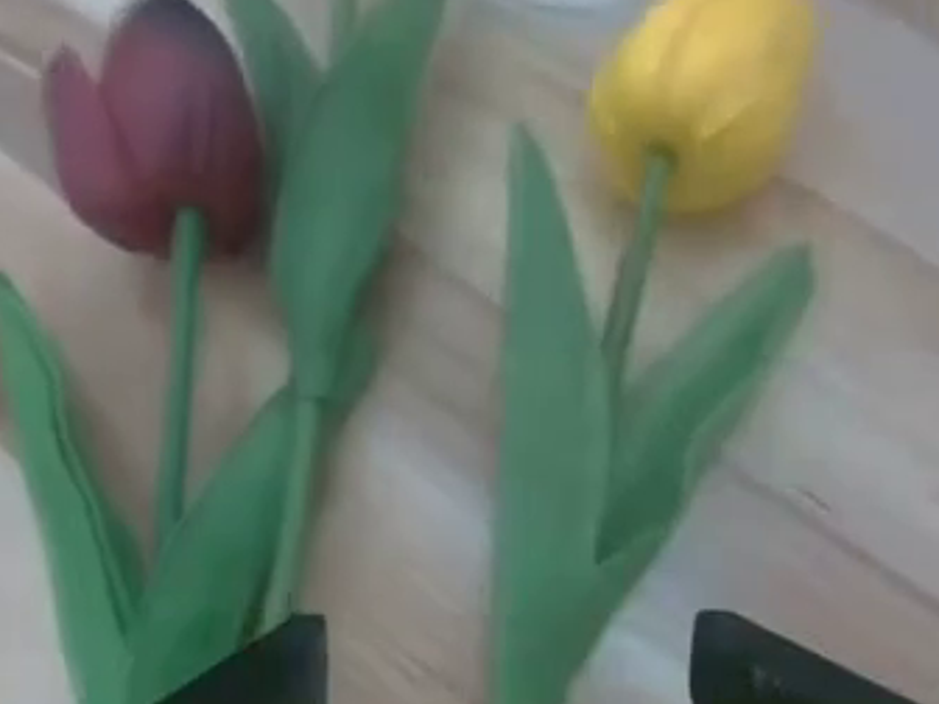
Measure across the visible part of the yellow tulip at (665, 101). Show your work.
True span ≈ 3.5 cm
Edge pixels: (588, 101), (800, 101)
Span in pixels = 800 - 588 = 212 px
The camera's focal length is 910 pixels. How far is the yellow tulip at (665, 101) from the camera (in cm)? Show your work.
Distance = focal length * true span / span in pixels = 910 * 3.5 / 212 = 15.0 cm
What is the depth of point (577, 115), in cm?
17.4
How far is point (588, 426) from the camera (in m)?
0.143
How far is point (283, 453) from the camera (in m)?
0.147
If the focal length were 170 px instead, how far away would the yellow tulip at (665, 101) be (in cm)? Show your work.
Distance = focal length * true span / span in pixels = 170 * 3.5 / 212 = 2.8 cm
